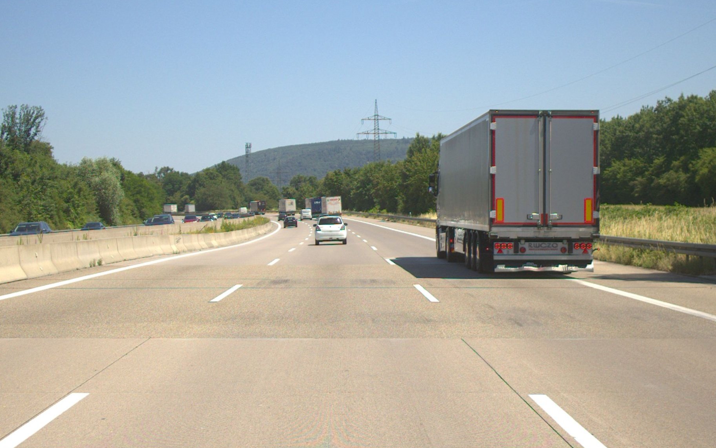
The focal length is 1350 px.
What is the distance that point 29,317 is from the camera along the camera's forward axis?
19.3 metres

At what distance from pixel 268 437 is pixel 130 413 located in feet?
5.32

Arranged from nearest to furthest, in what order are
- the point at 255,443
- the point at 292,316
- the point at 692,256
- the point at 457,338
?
the point at 255,443 < the point at 457,338 < the point at 292,316 < the point at 692,256

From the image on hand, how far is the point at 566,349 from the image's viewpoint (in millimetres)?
15259

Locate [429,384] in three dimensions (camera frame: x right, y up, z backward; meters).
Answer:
(0.64, -1.43, -12.03)

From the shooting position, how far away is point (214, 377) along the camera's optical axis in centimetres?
1247

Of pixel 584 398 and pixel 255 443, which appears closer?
pixel 255 443

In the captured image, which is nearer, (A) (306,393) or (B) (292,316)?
(A) (306,393)

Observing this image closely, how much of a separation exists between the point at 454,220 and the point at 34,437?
3468cm

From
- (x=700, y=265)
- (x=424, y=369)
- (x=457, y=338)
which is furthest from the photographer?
(x=700, y=265)

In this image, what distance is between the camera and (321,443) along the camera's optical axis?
8936 mm

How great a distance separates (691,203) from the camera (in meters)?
53.4

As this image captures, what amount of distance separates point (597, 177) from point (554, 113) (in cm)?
173

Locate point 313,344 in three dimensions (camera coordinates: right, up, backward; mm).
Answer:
(-520, -1392, -15684)

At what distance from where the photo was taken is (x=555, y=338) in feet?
53.9

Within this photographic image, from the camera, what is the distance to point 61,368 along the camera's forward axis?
13258mm

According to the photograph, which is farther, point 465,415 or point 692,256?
point 692,256

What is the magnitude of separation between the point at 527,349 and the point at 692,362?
198 centimetres

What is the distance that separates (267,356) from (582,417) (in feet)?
16.3

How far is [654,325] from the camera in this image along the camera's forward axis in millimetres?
18503

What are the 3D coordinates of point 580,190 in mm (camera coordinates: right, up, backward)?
(5032, 745, -30503)

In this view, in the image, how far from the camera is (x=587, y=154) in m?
30.5

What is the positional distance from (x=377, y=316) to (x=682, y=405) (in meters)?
9.21
